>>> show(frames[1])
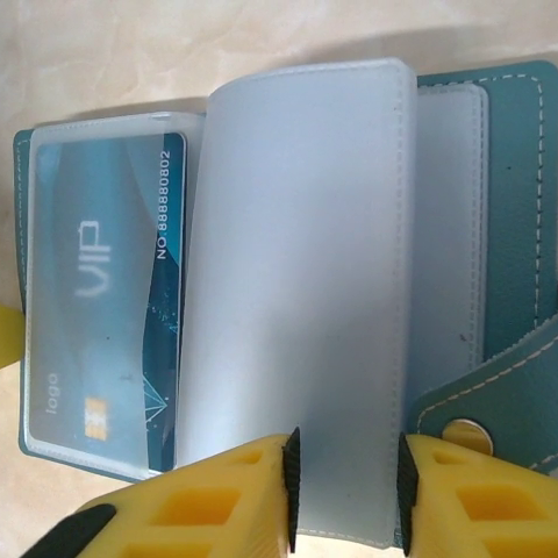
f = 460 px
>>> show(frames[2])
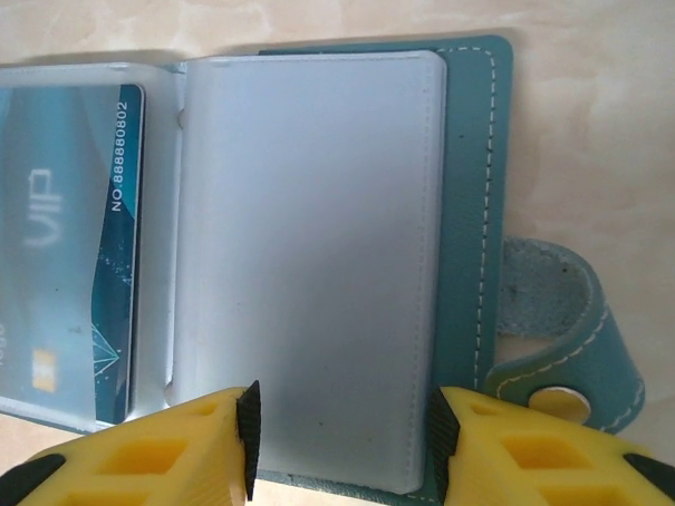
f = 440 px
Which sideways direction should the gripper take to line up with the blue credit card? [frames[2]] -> left
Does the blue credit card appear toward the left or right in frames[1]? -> left
